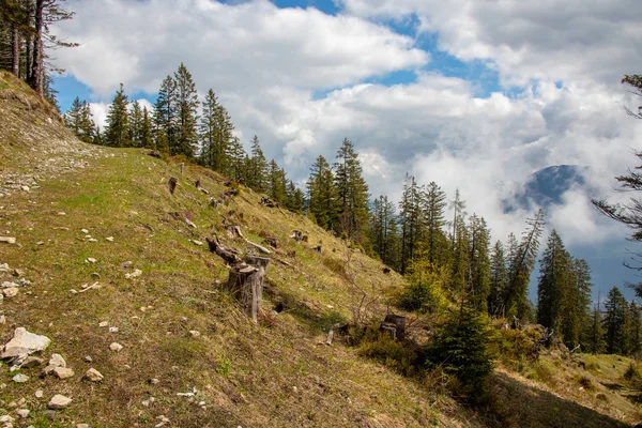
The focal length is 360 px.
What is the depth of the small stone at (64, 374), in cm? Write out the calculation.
Endpoints: (52, 373), (74, 373)
True size ≈ 27.4 cm
Size in the image = 74 − 52 = 22 px
Distance = focal length × true size / size in the image = 360 × 27.4 / 22 = 448.4 cm
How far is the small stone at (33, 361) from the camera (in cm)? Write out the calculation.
Endpoints: (20, 363), (43, 360)
True size ≈ 29.2 cm
Size in the image = √((43 − 20)² + (363 − 360)²) = 23 px
Distance = focal length × true size / size in the image = 360 × 29.2 / 23 = 457.0 cm
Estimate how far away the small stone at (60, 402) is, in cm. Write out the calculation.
Endpoints: (48, 401), (72, 401)
True size ≈ 27.8 cm
Size in the image = 72 − 48 = 24 px
Distance = focal length × true size / size in the image = 360 × 27.8 / 24 = 417.0 cm
